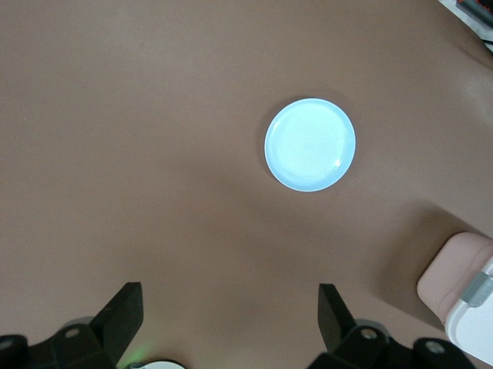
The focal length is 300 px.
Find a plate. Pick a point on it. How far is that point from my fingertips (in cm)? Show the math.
Where the fingertips would meet: at (230, 300), depth ~ 16.4 cm
Plate: at (310, 138), depth ~ 60.5 cm
Forward = object depth - fingertip depth = 60.5 - 16.4 = 44.1 cm
Right of the fingertips ~ 13.6 cm
Down from the fingertips ~ -16.2 cm
Distance = sqrt(forward**2 + right**2 + down**2) = sqrt(44.1**2 + 13.6**2 + (-16.2)**2) = 48.9 cm
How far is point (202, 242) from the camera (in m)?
0.641
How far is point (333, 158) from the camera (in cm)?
61.8
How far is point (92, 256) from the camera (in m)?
0.626
